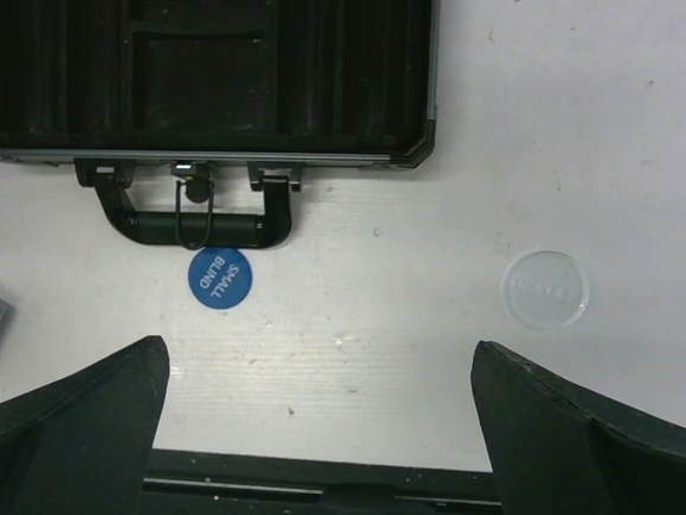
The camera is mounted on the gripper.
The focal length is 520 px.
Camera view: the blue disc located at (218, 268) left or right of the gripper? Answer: I'd say left.
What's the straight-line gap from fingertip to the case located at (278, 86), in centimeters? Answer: About 25.4 centimeters from the case located at (278, 86).
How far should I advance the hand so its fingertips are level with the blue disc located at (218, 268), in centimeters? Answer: 17.8 centimeters.
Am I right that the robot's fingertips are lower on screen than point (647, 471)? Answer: No.
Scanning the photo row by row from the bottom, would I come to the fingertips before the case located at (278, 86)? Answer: Yes.
